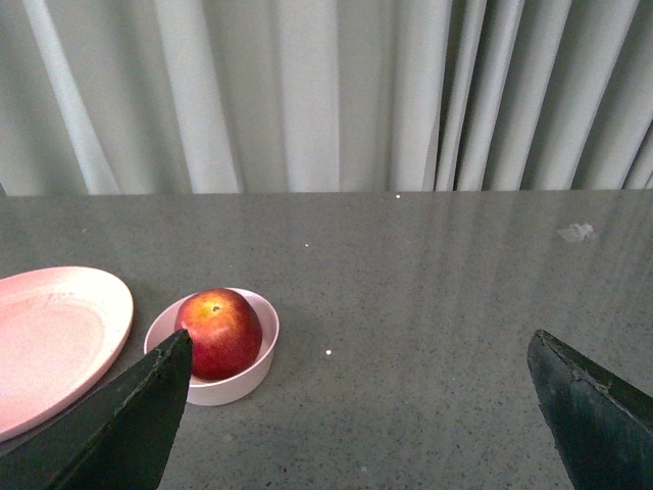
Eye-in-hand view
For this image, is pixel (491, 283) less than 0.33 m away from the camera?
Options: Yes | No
No
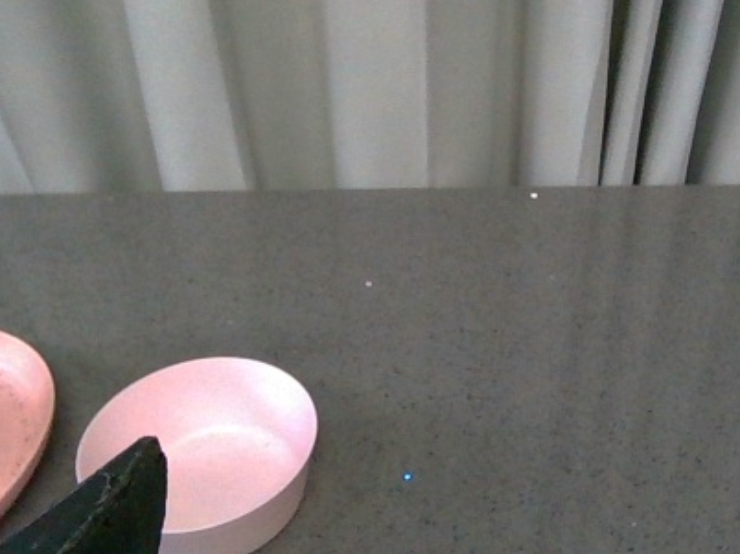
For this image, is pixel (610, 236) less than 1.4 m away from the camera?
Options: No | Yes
Yes
